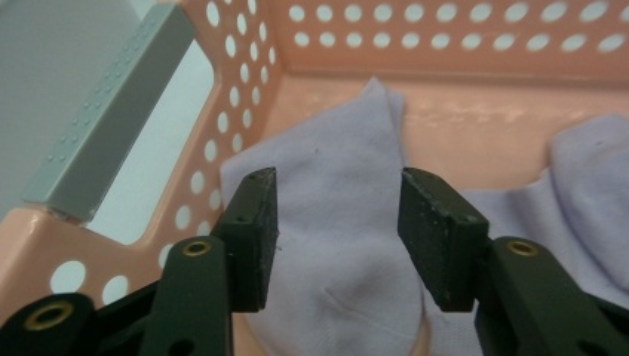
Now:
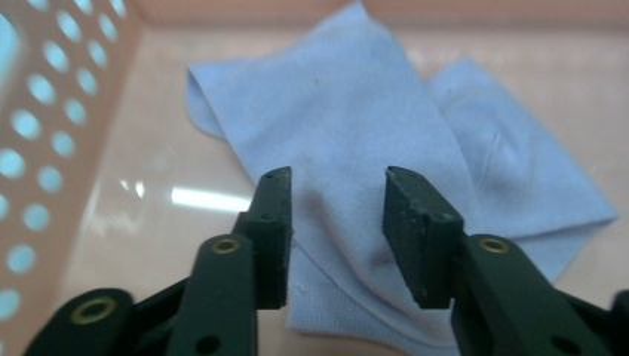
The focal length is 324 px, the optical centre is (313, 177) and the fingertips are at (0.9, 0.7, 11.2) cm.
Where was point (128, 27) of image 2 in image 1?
[274, 75]
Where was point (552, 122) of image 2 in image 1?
out of view
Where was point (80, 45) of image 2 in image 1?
[248, 89]
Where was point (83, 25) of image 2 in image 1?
[252, 75]
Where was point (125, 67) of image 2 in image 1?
[269, 107]
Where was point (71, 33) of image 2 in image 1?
[245, 80]
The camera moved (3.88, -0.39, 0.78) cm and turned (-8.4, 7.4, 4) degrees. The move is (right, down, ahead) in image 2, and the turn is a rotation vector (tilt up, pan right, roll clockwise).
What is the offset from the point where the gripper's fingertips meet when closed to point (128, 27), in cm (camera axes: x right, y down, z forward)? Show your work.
Same point in image 1: (274, 75)
Lens distortion: small
Corrected for the turn = (274, 75) rotated by (8.4, -7.4, -4) degrees = (217, 21)
Parallax in x = 217 - 128 = 89 px
Pixels from centre = 217 - 313 = -96 px
Depth = (focal length * move right - pixels from centre * move ahead) / parallax = (324 * 3.88 - (-96) * 0.78) / 89 = (1257.12 - (-74.88)) / 89 = 1332 / 89 = 15.0 cm
Right of the camera = (x - centre x) * depth / focal length = (128 - 313) * 15.0 / 324 = -8.6 cm
Down from the camera = (y - centre y) * depth / focal length = (27 - 177) * 15.0 / 324 = -6.9 cm
From the fingertips = (right, down, depth) - fingertips = (-8.6, -6.9, 15.0) - (0.9, 0.7, 11.2) = (-9.5, -7.6, 3.8) cm
Between the fingers? no
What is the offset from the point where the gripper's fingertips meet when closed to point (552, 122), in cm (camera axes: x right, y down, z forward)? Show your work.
Same point in image 1: out of view, so can't triangulate
Depth ~ 13.7 cm
Right of the camera = (x - centre x) * depth / focal length = (552 - 313) * 13.7 / 324 = 10.1 cm
Down from the camera = (y - centre y) * depth / focal length = (122 - 177) * 13.7 / 324 = -2.3 cm
From the fingertips = (right, down, depth) - fingertips = (10.1, -2.3, 13.7) - (0.9, 0.7, 11.2) = (9.2, -3.0, 2.5) cm
Between the fingers? no
